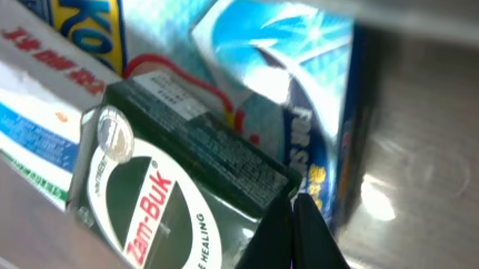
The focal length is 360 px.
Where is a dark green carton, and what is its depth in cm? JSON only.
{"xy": [181, 186], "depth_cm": 10.6}
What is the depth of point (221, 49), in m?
0.117
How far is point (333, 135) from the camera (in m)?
0.112
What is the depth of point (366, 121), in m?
0.134
